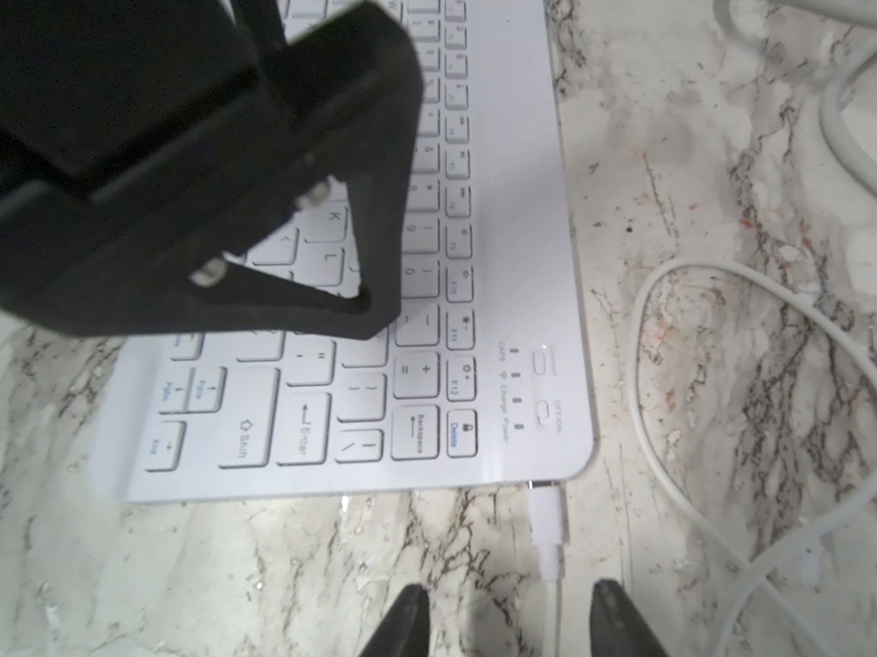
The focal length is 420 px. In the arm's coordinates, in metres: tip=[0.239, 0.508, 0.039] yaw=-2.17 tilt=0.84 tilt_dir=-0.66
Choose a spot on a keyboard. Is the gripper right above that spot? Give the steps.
Keyboard: pixel (449, 403)
Where the gripper would land: (494, 595)
Offset right in the picture: about -0.016 m
Offset up in the picture: about 0.052 m
Picture right, in the arm's axes = (cos(yaw), sin(yaw)) = (cos(-2.17), sin(-2.17)) = (-0.564, -0.826)
Picture up, in the arm's axes = (-sin(yaw), cos(yaw)) = (0.826, -0.564)
Move = offset right * picture right + offset up * picture up = -0.016 * (-0.564, -0.826) + 0.052 * (0.826, -0.564) = (0.052, -0.016) m
Goal = tip + move = (0.239, 0.508) + (0.052, -0.016) = (0.291, 0.492) m
Length of the move = sqrt(0.052^2 + (-0.016)^2) = 0.054 m
Lined up (within 0.02 m)? 0.054 >= 0.02, so no
